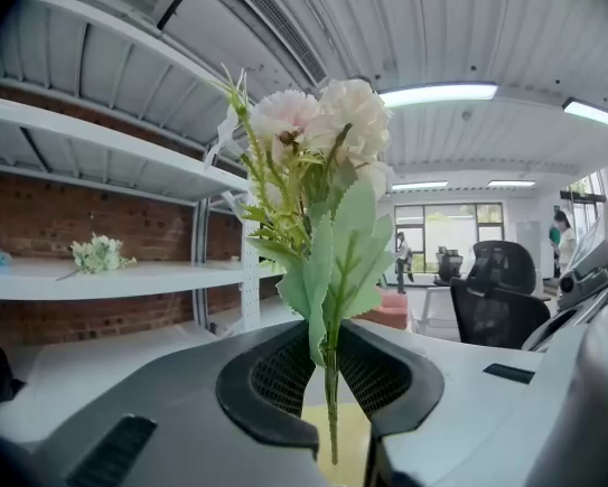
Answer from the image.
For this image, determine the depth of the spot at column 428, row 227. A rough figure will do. About 4.5 m.
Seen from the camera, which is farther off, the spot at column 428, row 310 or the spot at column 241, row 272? The spot at column 428, row 310.
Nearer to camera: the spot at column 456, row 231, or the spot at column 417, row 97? The spot at column 417, row 97.
